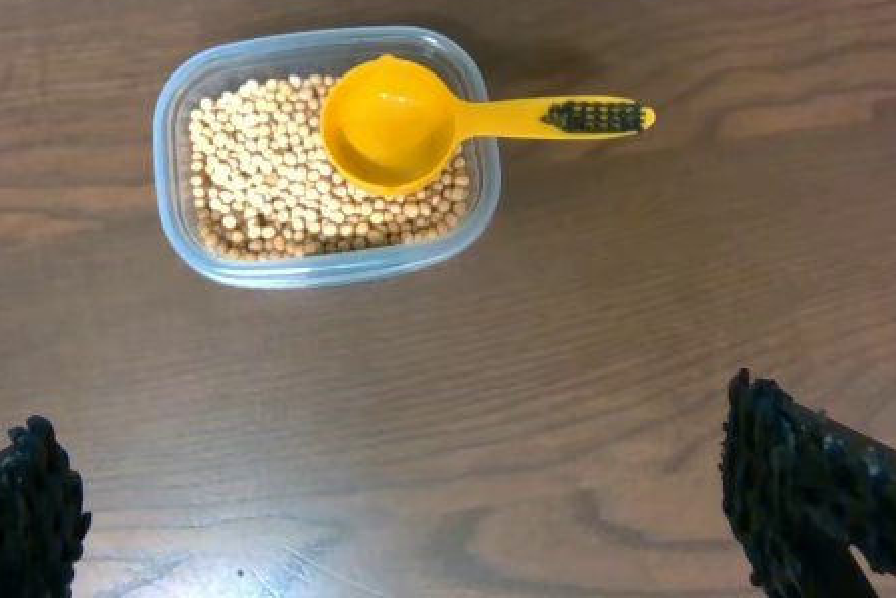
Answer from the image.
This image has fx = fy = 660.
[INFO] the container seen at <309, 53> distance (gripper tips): 259 millimeters
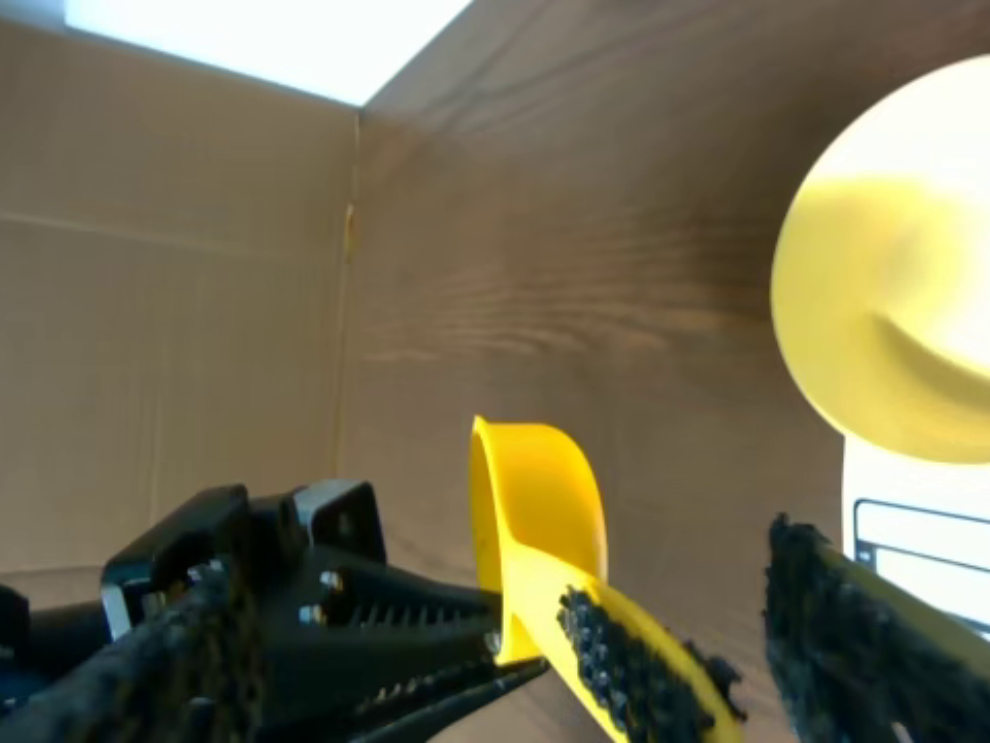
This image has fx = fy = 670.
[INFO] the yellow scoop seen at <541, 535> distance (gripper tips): 68 millimeters
